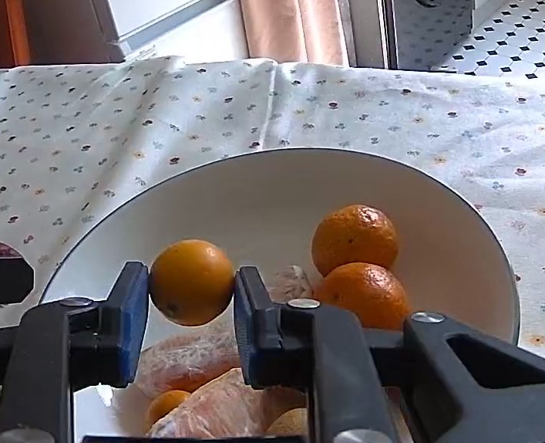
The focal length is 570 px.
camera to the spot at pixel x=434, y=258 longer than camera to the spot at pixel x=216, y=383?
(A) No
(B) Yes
(B) Yes
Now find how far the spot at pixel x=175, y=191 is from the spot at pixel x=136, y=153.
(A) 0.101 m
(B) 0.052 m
(A) 0.101 m
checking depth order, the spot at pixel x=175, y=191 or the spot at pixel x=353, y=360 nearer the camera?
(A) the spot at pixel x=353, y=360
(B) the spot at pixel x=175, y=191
(A) the spot at pixel x=353, y=360
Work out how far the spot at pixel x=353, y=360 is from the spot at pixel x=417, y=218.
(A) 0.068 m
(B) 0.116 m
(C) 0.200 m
(C) 0.200 m
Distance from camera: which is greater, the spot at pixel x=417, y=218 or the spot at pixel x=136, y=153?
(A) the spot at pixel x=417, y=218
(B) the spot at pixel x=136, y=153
(B) the spot at pixel x=136, y=153
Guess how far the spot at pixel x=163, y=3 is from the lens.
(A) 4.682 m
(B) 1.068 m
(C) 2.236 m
(B) 1.068 m
